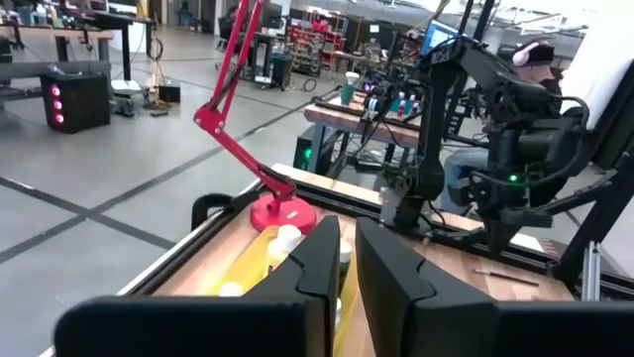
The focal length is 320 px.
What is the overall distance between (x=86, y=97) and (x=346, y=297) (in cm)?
324.8

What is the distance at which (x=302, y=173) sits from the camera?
0.964 m

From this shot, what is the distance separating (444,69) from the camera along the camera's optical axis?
2.243 ft

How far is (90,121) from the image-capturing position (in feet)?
9.651

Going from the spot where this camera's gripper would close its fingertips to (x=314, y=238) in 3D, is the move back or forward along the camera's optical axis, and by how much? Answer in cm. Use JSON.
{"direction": "back", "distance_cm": 2.3}

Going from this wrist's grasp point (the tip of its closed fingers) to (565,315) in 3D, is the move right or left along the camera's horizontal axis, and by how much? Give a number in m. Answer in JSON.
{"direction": "right", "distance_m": 0.017}

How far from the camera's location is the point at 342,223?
761 mm

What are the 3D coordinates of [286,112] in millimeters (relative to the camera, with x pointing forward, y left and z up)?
(4820, 483, 1026)

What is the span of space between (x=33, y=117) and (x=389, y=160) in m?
3.341

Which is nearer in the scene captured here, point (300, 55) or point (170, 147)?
point (170, 147)

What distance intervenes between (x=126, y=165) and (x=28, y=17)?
1241 mm

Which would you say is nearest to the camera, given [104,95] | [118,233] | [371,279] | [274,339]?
[274,339]

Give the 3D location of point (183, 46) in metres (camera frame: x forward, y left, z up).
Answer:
(5.900, 2.503, 2.495)

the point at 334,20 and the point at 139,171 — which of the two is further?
the point at 334,20

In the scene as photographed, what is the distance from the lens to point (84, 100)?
9.239 feet

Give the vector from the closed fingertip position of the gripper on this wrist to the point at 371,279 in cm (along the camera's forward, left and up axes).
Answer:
(-2.7, -0.3, -0.6)

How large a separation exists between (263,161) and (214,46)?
4.403 metres

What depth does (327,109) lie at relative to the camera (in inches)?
74.64

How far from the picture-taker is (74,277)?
1474 millimetres

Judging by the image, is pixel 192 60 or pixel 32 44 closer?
pixel 32 44

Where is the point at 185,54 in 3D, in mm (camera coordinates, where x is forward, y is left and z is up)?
(5701, 2382, 2268)

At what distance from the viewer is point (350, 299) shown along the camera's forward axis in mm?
544

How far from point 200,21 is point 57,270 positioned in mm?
5828

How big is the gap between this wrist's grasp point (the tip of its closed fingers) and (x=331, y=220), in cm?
1.3

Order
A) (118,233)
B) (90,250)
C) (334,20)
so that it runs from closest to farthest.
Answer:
1. (90,250)
2. (118,233)
3. (334,20)

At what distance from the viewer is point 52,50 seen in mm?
2998

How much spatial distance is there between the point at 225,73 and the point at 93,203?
195.7 centimetres
